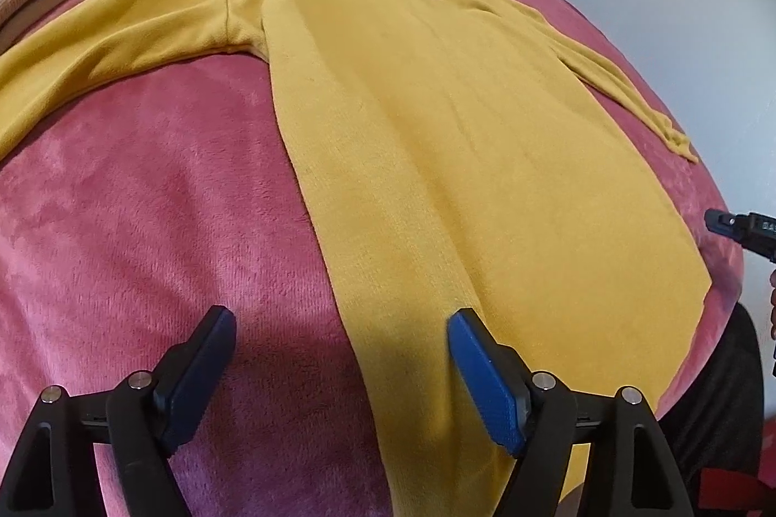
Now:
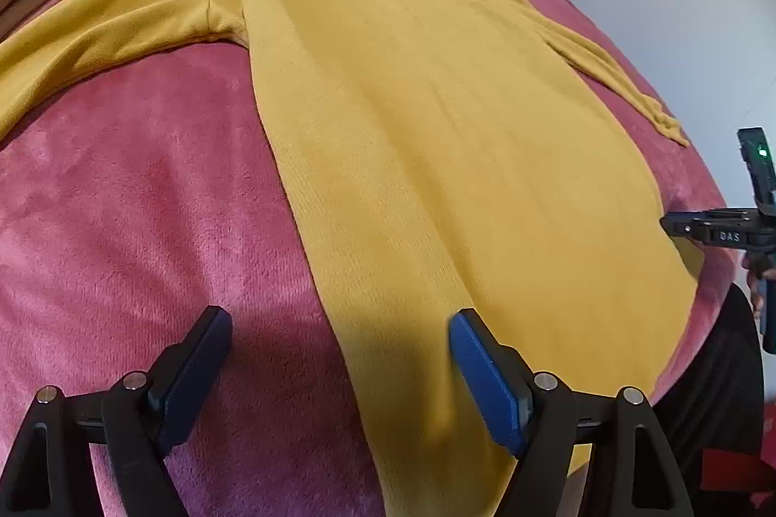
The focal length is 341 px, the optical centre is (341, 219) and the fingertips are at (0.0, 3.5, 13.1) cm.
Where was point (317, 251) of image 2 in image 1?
[342, 274]
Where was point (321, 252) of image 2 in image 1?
[346, 276]
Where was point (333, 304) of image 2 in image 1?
[355, 326]
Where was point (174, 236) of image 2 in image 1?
[191, 253]
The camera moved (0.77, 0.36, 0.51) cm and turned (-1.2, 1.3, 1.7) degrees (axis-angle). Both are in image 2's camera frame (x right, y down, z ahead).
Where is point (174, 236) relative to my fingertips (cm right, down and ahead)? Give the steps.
In image 1: (191, 253)
Lens distortion: too large to triangulate
Estimated depth: about 12.1 cm
Right of the camera: about -6.5 cm
Down from the camera: about 0.6 cm
Offset = (right, down, depth) - fingertips = (-6.5, 0.6, 12.1) - (0.0, 3.5, 13.1) = (-6.5, -2.9, -1.0) cm
Would closing now pinch that exact spot? no
